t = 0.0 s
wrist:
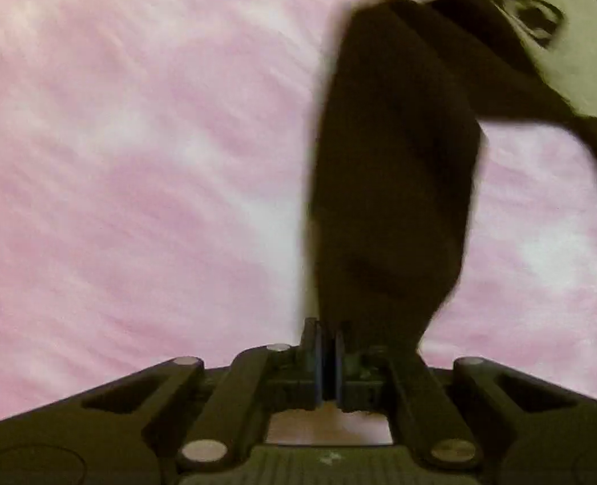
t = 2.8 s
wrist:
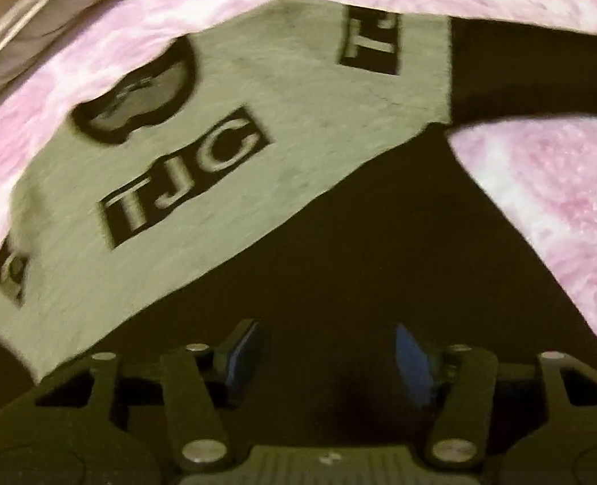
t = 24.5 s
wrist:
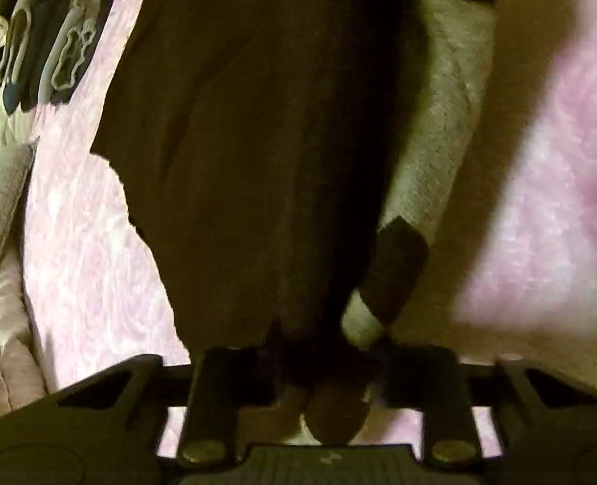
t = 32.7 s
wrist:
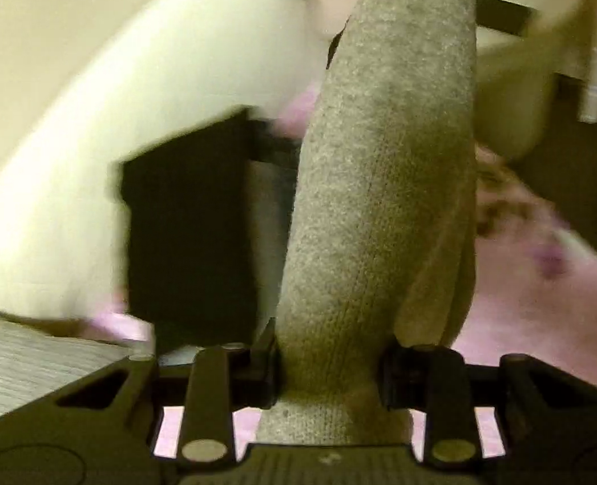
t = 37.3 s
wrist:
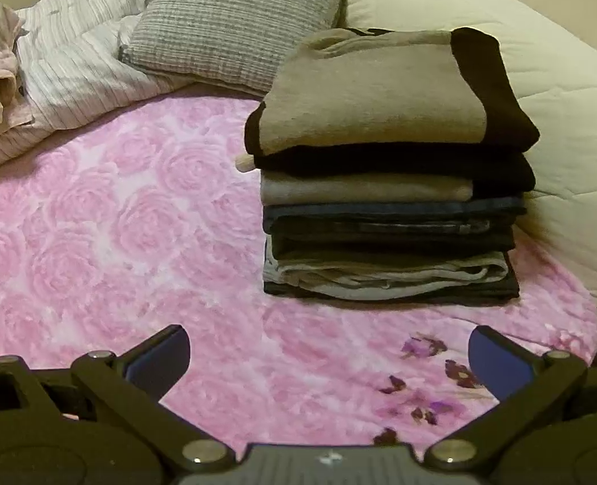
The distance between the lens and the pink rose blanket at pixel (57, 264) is 577 millimetres.
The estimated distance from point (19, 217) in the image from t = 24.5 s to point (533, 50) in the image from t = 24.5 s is 1038 millimetres.
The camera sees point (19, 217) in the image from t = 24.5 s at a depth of 849 millimetres.
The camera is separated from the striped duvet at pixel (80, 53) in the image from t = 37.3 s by 740 millimetres.
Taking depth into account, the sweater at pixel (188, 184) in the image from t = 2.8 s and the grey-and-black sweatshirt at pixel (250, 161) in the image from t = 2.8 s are 47 millimetres apart.
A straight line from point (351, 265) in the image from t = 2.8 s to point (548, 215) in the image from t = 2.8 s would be 131 millimetres long.
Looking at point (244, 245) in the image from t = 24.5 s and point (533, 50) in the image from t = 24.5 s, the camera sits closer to point (533, 50) in the image from t = 24.5 s.
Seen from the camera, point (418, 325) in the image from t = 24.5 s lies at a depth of 175 millimetres.
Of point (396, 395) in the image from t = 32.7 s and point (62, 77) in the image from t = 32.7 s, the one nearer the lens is point (396, 395) in the image from t = 32.7 s.
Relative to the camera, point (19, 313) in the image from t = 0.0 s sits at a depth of 172 millimetres.
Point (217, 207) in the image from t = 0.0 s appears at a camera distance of 194 millimetres.
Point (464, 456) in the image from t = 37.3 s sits 59 millimetres from the camera.
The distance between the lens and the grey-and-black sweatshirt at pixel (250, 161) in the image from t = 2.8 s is 282 millimetres.
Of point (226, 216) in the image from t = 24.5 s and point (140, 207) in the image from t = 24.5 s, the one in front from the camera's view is point (226, 216) in the image from t = 24.5 s.
